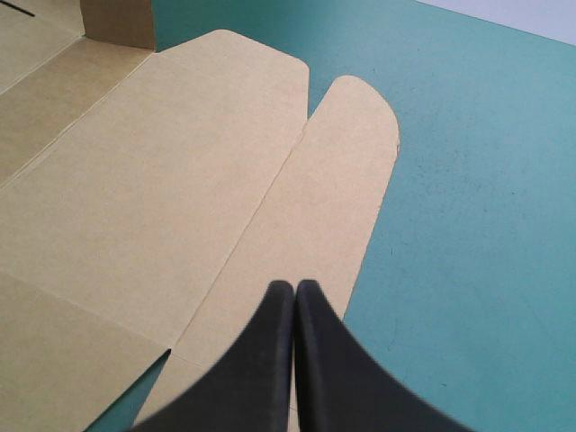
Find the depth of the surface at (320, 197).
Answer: I'd estimate 0.407 m.
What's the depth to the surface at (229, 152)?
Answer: 0.423 m from the camera.
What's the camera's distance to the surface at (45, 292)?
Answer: About 0.310 m from the camera.
